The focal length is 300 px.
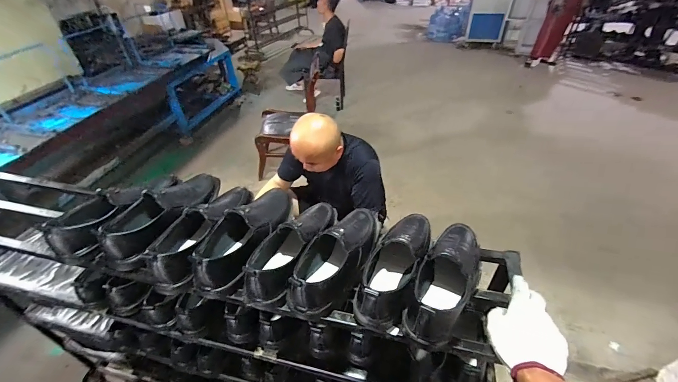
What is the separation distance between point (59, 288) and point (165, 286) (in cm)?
58.3

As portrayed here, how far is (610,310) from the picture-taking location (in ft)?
6.001

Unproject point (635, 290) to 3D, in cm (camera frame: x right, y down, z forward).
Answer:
(171.2, 57.2, 174.5)

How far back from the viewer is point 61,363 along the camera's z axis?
1.385m

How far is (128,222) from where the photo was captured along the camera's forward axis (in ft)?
2.185

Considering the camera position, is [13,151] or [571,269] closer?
[13,151]

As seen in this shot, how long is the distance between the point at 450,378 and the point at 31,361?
182.1 cm

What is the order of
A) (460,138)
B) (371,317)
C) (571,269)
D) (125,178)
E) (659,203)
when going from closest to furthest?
(371,317)
(659,203)
(571,269)
(125,178)
(460,138)

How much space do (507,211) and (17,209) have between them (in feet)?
9.462

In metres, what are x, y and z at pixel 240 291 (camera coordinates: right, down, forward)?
(-0.186, 0.188, 0.570)

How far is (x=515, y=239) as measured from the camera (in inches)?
94.06

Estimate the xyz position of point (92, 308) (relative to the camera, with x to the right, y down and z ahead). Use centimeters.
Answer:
(-64.7, 30.7, 79.5)

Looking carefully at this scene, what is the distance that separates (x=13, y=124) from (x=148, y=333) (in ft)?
6.741

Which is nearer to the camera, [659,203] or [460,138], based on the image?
[659,203]

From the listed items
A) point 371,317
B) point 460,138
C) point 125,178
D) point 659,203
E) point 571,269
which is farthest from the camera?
point 460,138

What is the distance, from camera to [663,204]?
168.8cm

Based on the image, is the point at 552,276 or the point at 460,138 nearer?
the point at 552,276

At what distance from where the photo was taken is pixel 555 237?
2.188 m

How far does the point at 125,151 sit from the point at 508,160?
307.0cm

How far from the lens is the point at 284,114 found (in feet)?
8.269

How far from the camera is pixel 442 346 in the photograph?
0.482 meters

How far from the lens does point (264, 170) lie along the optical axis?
2416 mm

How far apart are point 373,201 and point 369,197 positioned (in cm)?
2.6
